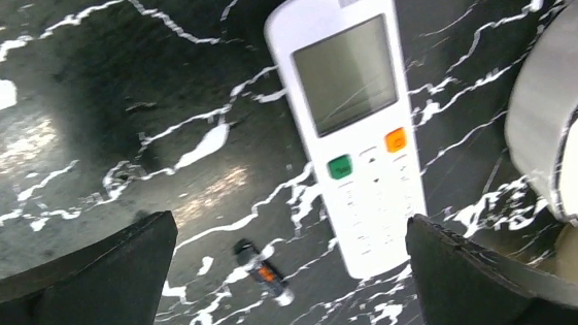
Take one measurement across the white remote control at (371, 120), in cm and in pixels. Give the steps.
Real size ≈ 4.7 cm
Edges: (303, 145), (410, 107)
Apparent size = √((410 - 303)² + (145 - 107)²) = 114 px
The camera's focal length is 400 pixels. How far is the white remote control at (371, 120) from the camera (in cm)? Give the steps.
Depth = focal length · real size / apparent size = 400 · 4.7 / 114 = 16.5 cm
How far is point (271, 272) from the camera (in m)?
0.20
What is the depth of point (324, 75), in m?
0.14
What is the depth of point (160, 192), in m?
0.17
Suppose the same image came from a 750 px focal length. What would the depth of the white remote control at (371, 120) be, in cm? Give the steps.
Depth = focal length · real size / apparent size = 750 · 4.7 / 114 = 30.9 cm
